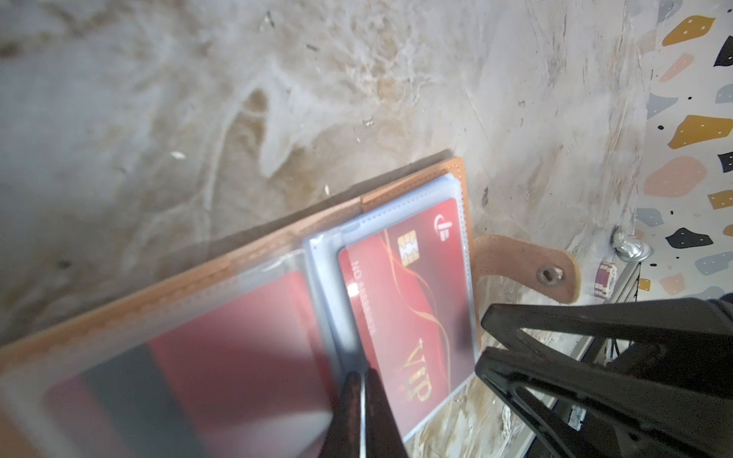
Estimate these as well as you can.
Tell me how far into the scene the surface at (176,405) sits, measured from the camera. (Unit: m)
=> 0.062 metres
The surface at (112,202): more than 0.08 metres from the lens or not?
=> no
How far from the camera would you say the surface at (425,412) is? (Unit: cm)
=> 11.3 centimetres
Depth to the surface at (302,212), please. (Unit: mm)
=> 78 millimetres
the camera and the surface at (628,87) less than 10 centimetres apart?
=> no
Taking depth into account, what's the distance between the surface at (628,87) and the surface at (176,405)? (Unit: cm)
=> 41.7 centimetres
